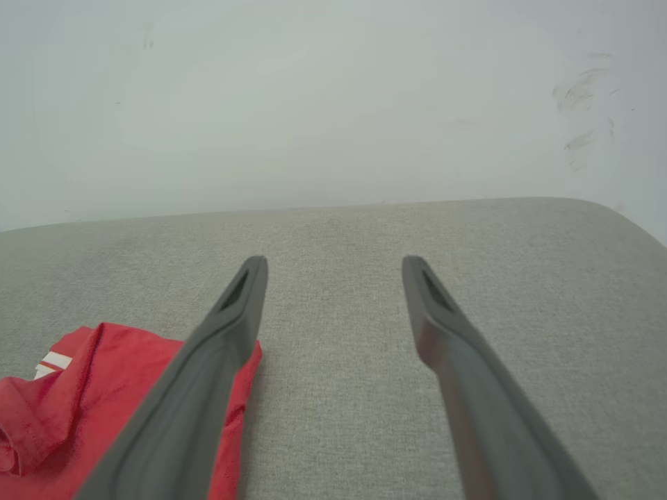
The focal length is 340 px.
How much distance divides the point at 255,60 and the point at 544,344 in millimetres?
594

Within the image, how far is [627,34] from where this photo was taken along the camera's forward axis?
0.500 metres

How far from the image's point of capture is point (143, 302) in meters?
0.359

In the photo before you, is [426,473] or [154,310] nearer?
[426,473]

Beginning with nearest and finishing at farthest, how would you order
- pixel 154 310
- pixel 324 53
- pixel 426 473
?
pixel 426 473
pixel 154 310
pixel 324 53

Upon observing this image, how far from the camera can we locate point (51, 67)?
24.31 inches

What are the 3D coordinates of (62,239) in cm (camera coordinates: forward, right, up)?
(53.2, -44.0, 1.8)

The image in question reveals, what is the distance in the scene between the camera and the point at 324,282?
0.355 meters

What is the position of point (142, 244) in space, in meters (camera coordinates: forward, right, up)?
(0.472, -0.271, 0.008)

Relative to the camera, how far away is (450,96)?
58.0cm

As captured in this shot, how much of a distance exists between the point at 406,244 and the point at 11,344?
17.08 inches

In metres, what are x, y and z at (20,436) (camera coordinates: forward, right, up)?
(0.186, -0.182, -0.109)

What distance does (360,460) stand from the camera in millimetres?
221

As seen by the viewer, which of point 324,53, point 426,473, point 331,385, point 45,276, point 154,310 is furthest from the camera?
point 324,53

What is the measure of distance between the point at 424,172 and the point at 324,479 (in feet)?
1.860

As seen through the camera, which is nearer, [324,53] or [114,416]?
[114,416]

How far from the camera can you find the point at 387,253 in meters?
0.392

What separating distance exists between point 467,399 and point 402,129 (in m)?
0.617

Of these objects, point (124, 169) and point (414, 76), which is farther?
point (124, 169)

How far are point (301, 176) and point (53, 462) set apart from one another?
1.887ft

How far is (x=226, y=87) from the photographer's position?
1.990 ft

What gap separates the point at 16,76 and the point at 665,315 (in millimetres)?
1068

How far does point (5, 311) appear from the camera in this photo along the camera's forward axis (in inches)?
14.66
